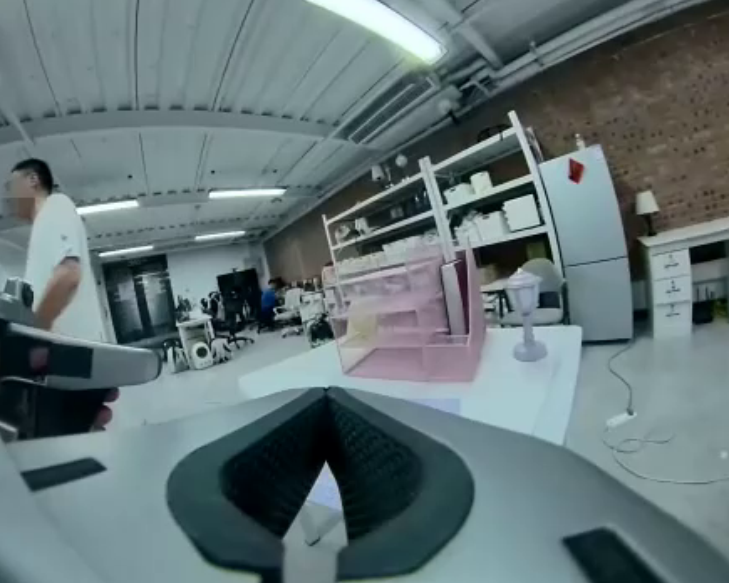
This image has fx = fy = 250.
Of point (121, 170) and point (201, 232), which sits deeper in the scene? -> point (201, 232)
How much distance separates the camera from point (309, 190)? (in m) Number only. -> 4.72
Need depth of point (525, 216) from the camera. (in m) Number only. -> 1.94
